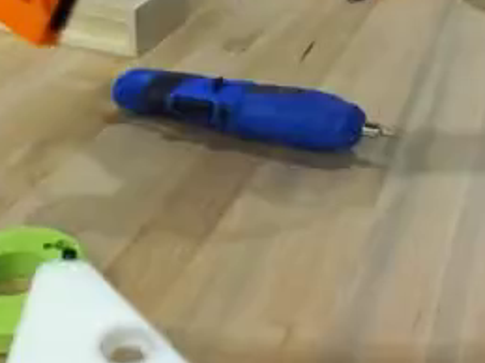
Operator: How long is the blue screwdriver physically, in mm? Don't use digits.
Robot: Two hundred twenty-nine millimetres
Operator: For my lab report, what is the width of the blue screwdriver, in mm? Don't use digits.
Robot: Forty-two millimetres
